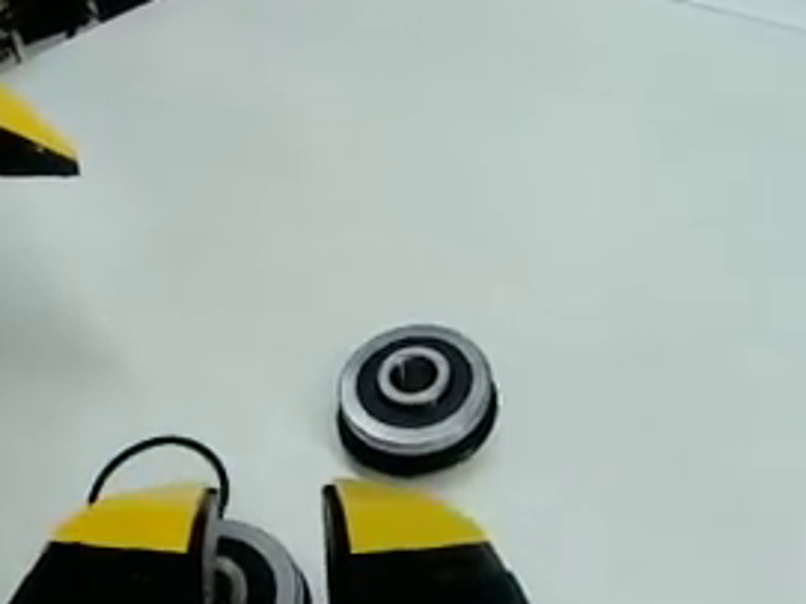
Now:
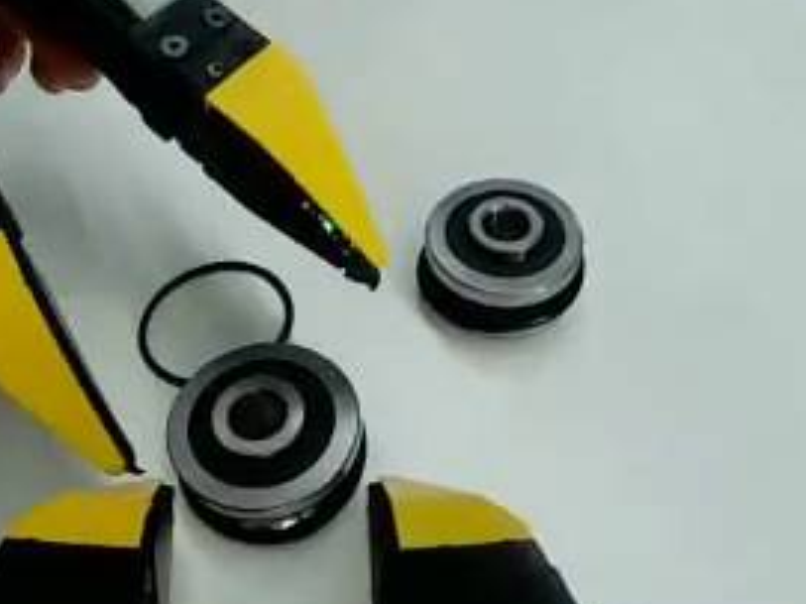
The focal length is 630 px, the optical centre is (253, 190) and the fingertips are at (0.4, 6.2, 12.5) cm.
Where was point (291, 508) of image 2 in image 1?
out of view
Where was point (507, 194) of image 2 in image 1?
[411, 343]
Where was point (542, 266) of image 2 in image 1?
[455, 408]
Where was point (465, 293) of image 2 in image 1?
[384, 447]
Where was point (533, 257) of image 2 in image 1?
[445, 401]
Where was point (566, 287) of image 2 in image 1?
[481, 421]
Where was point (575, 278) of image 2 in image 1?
[488, 409]
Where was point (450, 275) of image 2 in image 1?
[367, 434]
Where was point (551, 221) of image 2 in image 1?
[457, 361]
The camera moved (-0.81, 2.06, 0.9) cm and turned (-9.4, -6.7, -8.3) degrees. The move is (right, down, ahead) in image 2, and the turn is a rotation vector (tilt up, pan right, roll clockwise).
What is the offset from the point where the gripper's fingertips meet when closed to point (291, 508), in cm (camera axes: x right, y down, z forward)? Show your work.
Same point in image 1: out of view, so can't triangulate
Estimated depth ≈ 10.9 cm
Right of the camera ≈ 0.7 cm
Down from the camera ≈ 6.1 cm
Offset = (right, down, depth) − fingertips = (0.7, 6.1, 10.9) − (0.4, 6.2, 12.5) = (0.3, -0.1, -1.6) cm
Would closing now pinch that exact spot? yes
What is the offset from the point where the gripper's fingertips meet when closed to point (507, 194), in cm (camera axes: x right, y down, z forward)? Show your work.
Same point in image 1: (411, 343)
Lens distortion: too large to triangulate
Estimated depth ≈ 15.7 cm
Right of the camera ≈ 6.7 cm
Down from the camera ≈ 0.1 cm
Offset = (right, down, depth) − fingertips = (6.7, 0.1, 15.7) − (0.4, 6.2, 12.5) = (6.3, -6.1, 3.2) cm
Would closing now pinch that exact spot? no
